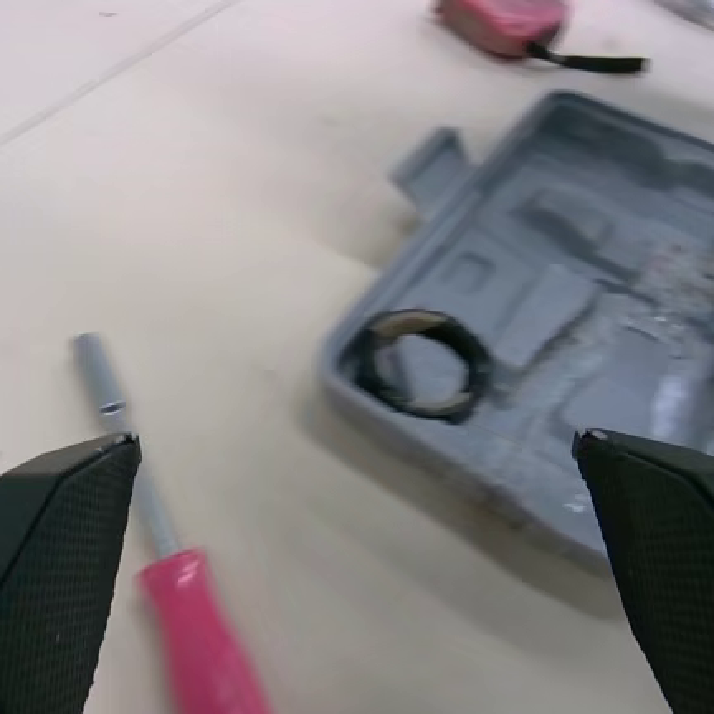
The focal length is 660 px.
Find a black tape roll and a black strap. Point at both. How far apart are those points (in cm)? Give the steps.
Black tape roll: pixel (389, 326), depth ≈ 21.6 cm
Black strap: pixel (599, 65), depth ≈ 34.5 cm
Gap in the image plane ≈ 20.0 cm
Depth gap = 34.5 − 21.6 = 12.9 cm
Total distance = √(gap in the image plane² + depth gap²) = √(20.0² + 12.9²) = 23.8 cm
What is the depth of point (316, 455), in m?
0.209
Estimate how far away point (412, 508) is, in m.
0.198
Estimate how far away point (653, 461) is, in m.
0.081
